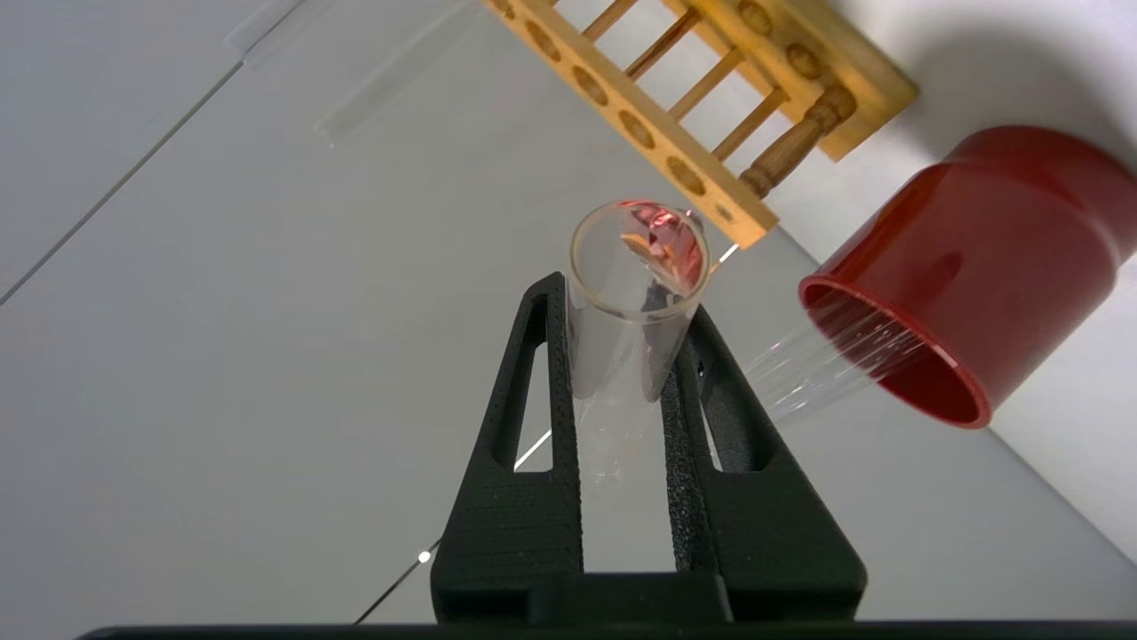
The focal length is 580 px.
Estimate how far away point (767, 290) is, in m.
0.447
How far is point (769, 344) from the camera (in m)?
0.446
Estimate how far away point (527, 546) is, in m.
0.072
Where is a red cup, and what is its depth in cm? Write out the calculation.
Location: (984, 259)
Edges: (909, 182), (1064, 338)
Size in pixels = sqrt((1064 - 909)**2 + (338 - 182)**2) = 220 px
Real size ~ 7.5 cm
Distance from the camera = focal length * real size / size in pixels = 580 * 7.5 / 220 = 19.8 cm
